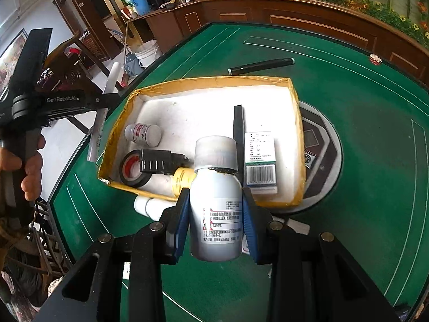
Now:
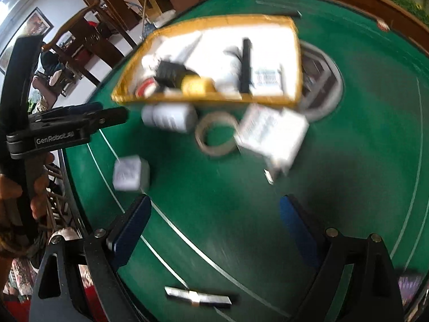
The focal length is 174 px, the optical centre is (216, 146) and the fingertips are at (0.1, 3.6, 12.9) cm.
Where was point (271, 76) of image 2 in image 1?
[267, 169]
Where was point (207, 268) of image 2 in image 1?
out of view
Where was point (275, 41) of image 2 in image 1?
[272, 108]
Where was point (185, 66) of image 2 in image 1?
[170, 151]
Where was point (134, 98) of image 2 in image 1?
[122, 185]
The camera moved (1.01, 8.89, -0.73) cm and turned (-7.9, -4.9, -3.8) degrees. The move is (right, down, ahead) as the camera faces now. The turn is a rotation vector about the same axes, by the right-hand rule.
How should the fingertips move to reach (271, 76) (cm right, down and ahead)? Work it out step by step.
In image 1: (267, 169)
Lens distortion: too large to triangulate
Depth: about 18.3 cm
Right of the camera: about 6.4 cm
Down from the camera: about -8.1 cm
Offset = (right, down, depth) - fingertips = (6.4, -8.1, 18.3) - (0.1, 3.6, 12.9) = (6.3, -11.7, 5.4) cm
Between the fingers? no
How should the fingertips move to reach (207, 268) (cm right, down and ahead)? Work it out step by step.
In image 1: out of view, so can't triangulate
Depth: about 15.5 cm
Right of the camera: about -1.0 cm
Down from the camera: about 13.2 cm
Offset = (right, down, depth) - fingertips = (-1.0, 13.2, 15.5) - (0.1, 3.6, 12.9) = (-1.1, 9.6, 2.6) cm
Between the fingers? no
